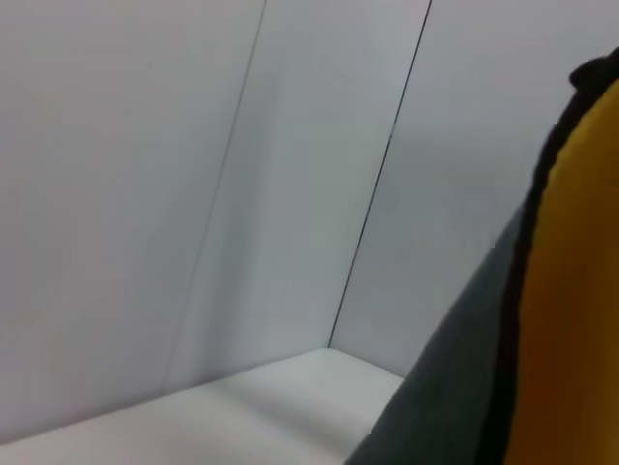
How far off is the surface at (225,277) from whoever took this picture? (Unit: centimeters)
63.9 centimeters.

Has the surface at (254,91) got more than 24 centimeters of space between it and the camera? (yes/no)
Yes.

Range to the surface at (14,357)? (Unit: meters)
0.441 meters.

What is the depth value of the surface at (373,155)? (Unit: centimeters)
87.7 centimeters.

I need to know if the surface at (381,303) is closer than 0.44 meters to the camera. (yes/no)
No.

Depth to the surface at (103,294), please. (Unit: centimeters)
49.3 centimeters.

